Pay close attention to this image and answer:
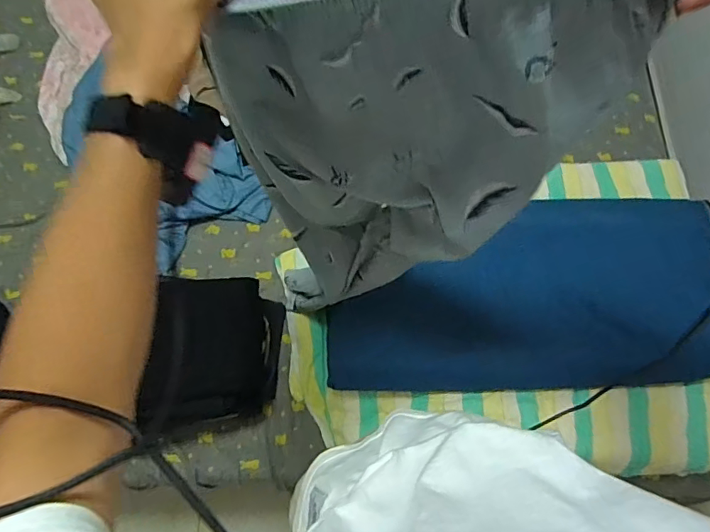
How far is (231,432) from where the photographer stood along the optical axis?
1088 millimetres

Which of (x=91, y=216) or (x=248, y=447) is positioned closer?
(x=91, y=216)

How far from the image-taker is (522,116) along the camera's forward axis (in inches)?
17.16

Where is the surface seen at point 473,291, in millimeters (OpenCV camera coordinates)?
(270, 57, 1074)

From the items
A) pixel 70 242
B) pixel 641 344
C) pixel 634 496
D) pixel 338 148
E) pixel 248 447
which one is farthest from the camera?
pixel 248 447

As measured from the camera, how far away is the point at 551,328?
1054 millimetres

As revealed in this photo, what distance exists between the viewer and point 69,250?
0.282 metres

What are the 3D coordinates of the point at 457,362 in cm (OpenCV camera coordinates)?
(23.5, 21.6, 107.7)

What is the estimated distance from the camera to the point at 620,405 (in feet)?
3.139

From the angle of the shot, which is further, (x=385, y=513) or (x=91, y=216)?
(x=385, y=513)

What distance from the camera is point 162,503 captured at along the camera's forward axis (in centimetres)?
153.8

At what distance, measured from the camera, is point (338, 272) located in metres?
0.862

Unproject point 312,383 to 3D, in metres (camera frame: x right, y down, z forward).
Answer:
(-0.092, 0.261, 1.081)

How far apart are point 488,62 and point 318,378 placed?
2.674 ft

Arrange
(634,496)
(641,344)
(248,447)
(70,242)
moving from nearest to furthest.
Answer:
(70,242), (634,496), (641,344), (248,447)

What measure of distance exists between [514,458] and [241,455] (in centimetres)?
83.5

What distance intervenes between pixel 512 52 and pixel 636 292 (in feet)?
2.701

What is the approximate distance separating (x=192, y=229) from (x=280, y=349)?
40.4cm

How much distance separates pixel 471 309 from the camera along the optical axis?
107.8cm

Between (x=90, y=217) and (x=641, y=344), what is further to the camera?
(x=641, y=344)

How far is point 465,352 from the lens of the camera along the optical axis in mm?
1082

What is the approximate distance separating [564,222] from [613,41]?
2.466 ft

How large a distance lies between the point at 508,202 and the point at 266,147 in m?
0.285
